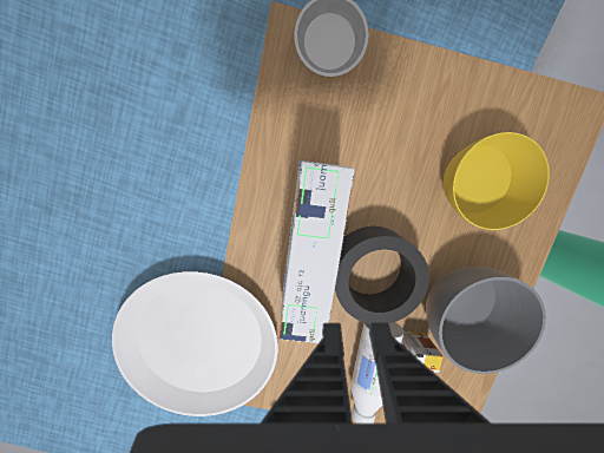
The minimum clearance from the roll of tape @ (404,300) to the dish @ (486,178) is 5.9 centimeters.
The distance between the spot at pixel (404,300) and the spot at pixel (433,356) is 8.1 centimeters.
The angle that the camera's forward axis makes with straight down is 13 degrees.
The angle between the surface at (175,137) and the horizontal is 0 degrees.
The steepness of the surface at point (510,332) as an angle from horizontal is 80 degrees.
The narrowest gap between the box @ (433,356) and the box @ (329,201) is 12.3 centimeters.
